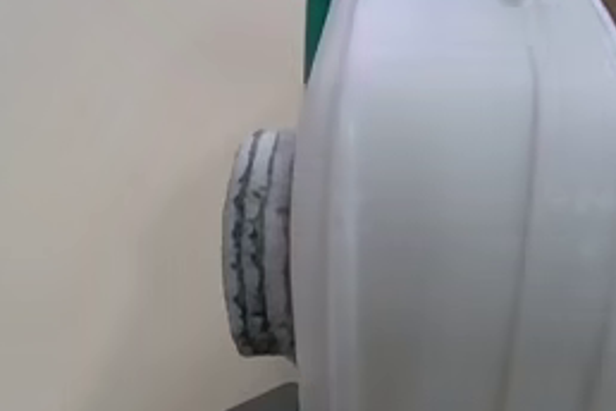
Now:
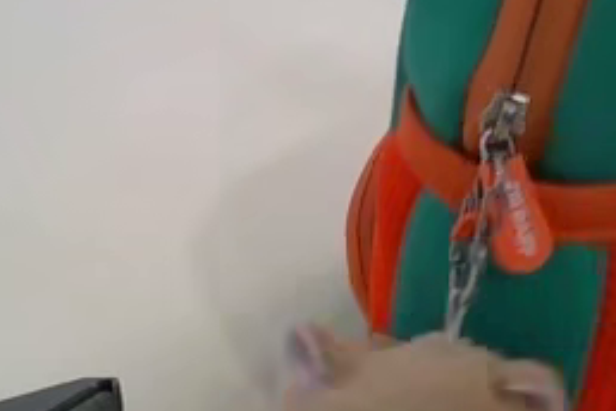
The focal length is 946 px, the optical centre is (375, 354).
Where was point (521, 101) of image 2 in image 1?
moved
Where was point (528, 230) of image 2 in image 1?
moved
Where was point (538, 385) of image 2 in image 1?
moved
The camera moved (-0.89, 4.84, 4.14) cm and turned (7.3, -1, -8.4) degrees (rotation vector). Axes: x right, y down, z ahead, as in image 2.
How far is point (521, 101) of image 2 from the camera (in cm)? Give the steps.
Same point in image 1: it moved, so can't triangulate
Depth: about 19.2 cm
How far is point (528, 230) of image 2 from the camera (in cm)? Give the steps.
Same point in image 1: it moved, so can't triangulate
Depth: about 18.6 cm
